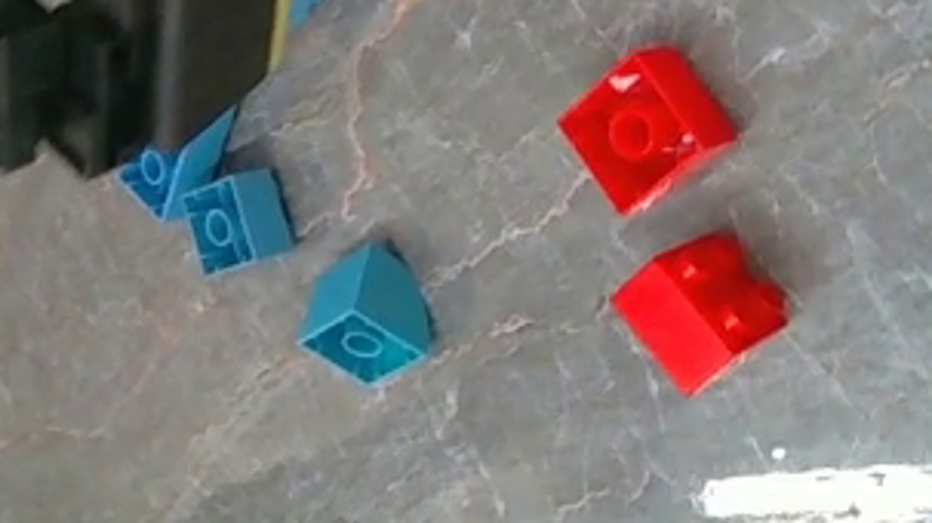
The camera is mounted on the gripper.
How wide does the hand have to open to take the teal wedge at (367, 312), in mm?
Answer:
43
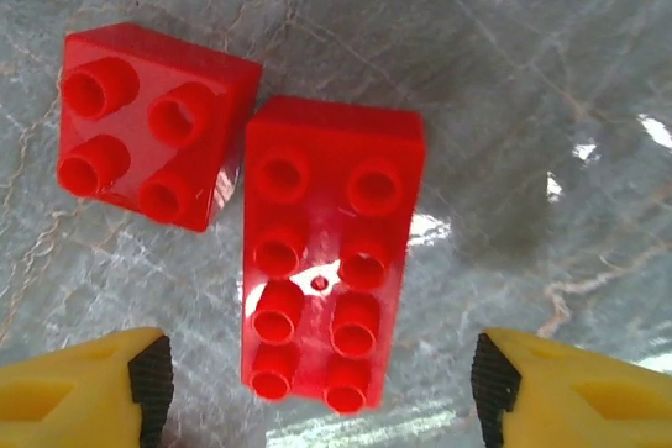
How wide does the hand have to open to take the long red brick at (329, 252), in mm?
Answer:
31
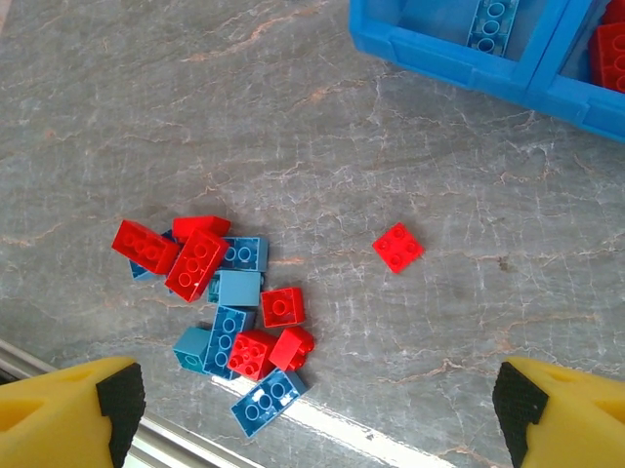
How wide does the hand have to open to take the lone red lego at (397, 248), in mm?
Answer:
32
